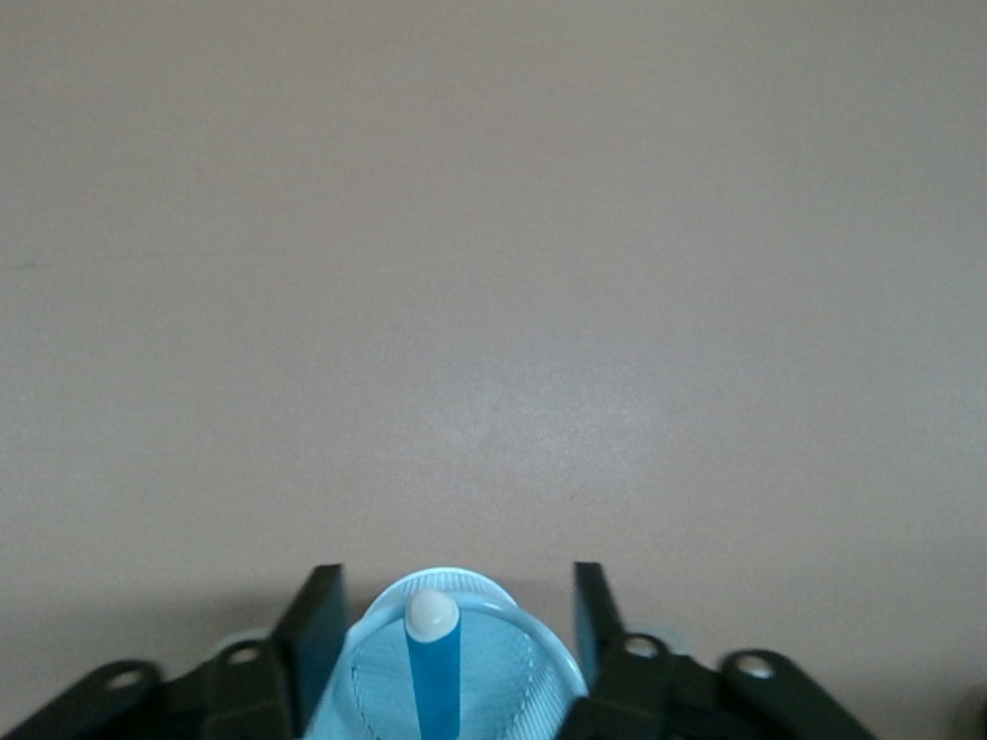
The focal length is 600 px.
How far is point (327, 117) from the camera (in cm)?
31.3
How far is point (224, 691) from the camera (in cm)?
10.1
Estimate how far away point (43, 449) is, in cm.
26.5
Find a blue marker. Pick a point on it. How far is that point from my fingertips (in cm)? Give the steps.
Where the fingertips would meet: pixel (457, 589), depth ≈ 16.4 cm
Blue marker: pixel (434, 679), depth ≈ 18.1 cm
Forward = object depth - fingertip depth = 18.1 - 16.4 = 1.7 cm
Right of the fingertips ≈ -0.8 cm
Down from the fingertips ≈ 3.4 cm
Total distance = √(forward² + right² + down²) = √(1.7² + (-0.8)² + 3.4²) = 3.9 cm
